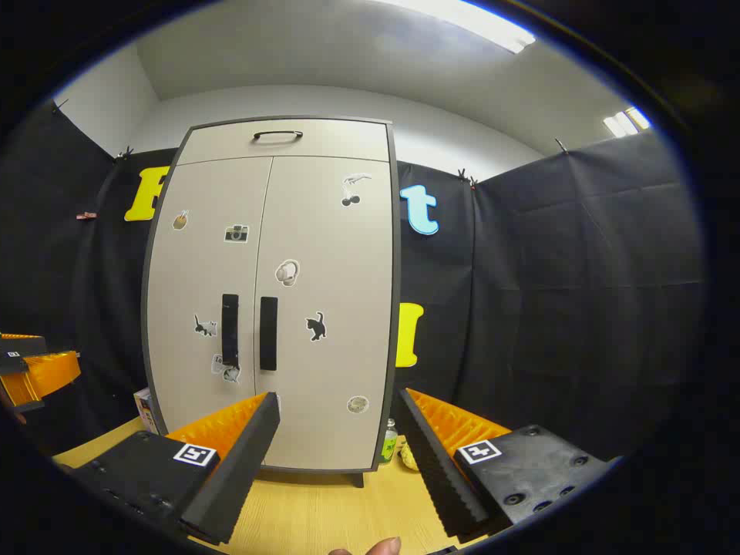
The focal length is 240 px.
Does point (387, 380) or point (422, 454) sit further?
point (387, 380)

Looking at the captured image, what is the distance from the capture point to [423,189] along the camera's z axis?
3.206ft

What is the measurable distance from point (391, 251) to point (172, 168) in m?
0.601

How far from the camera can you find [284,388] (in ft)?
1.236

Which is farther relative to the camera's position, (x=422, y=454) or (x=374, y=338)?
(x=374, y=338)

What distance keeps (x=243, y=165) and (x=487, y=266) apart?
3.026 ft

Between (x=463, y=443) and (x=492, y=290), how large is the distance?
2.933 feet

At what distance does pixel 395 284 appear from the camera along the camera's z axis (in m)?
0.447

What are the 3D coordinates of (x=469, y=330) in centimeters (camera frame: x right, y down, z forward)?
(42.3, 23.7, 88.7)

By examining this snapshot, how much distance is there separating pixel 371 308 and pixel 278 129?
1.737 feet

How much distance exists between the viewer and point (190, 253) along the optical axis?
35.4cm

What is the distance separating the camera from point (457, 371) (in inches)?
33.96

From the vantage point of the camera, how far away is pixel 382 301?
43.8 centimetres

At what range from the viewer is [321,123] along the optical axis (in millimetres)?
440

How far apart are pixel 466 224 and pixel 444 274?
0.288 meters

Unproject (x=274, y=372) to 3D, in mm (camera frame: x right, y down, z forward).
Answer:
(-175, 201, 376)

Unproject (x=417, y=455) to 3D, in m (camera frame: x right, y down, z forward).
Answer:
(0.029, 0.098, 0.079)

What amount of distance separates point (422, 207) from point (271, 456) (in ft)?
3.695

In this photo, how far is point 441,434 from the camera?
7.8 cm

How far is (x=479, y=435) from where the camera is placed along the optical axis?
0.070m

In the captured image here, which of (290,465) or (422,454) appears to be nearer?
(422,454)
